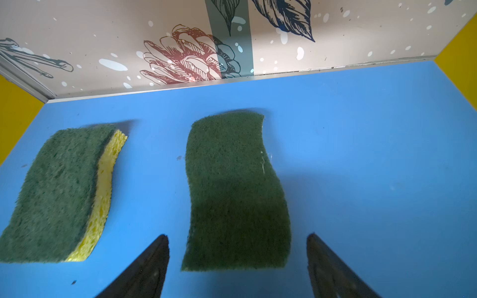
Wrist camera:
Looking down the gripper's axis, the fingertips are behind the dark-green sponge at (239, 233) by 1.0 cm.
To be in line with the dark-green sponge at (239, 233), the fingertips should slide 0.2 cm right.
